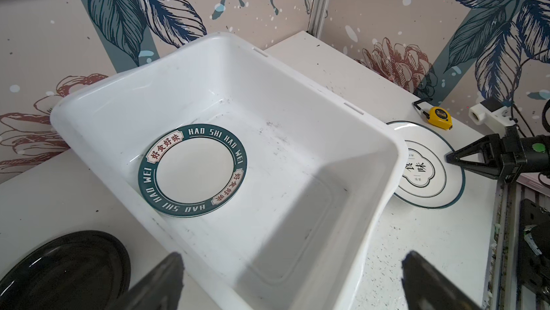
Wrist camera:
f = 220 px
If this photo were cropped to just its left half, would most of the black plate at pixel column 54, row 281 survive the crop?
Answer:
yes
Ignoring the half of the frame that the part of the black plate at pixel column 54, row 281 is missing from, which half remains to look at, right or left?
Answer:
left
